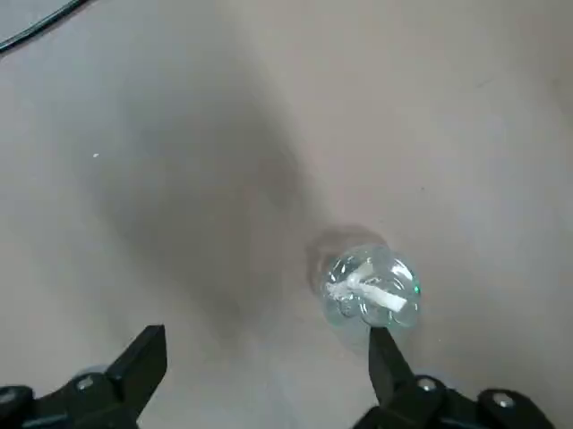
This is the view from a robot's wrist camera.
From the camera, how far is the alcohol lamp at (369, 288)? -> Approx. 0.30 metres
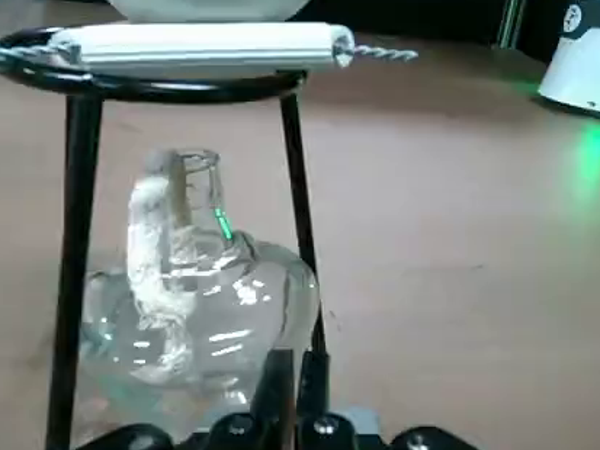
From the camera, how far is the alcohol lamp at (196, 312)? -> Approx. 0.16 metres
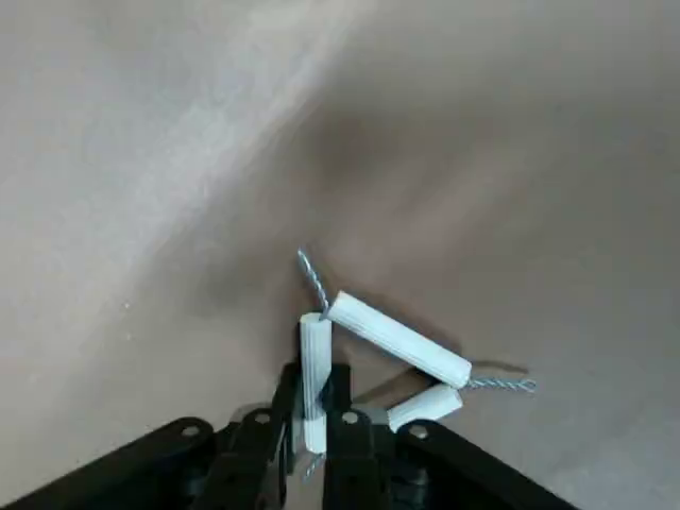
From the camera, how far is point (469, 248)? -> Approx. 0.14 metres
